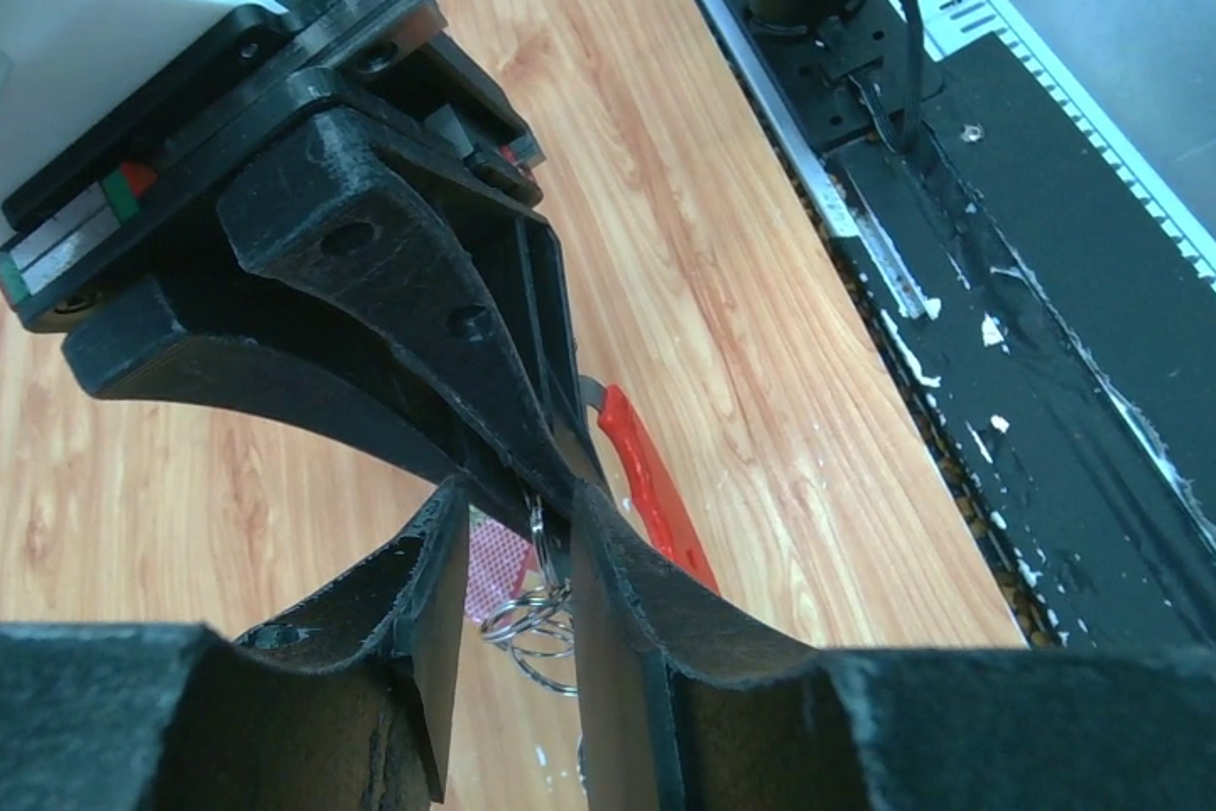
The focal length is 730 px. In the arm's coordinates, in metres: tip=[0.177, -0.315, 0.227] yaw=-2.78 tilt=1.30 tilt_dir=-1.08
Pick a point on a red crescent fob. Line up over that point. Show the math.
Red crescent fob: pixel (651, 489)
Going straight down, the gripper lands at: (553, 518)
Error right in the image ≈ 0.008 m
Error up in the image ≈ 0.022 m
Image right, in the arm's axes = (cos(yaw), sin(yaw)) = (cos(-2.78), sin(-2.78)) = (-0.935, -0.354)
Image up, in the arm's axes = (-sin(yaw), cos(yaw)) = (0.354, -0.935)
Move = error right × image right + error up × image up = 0.008 × (-0.935, -0.354) + 0.022 × (0.354, -0.935) = (0.000, -0.023) m
New position = tip + move = (0.177, -0.315) + (0.000, -0.023) = (0.177, -0.338) m
Distance to move = √(0.000² + (-0.023)²) = 0.023 m
Already lined up (within 0.02 m)? 0.023 ≥ 0.02, so no
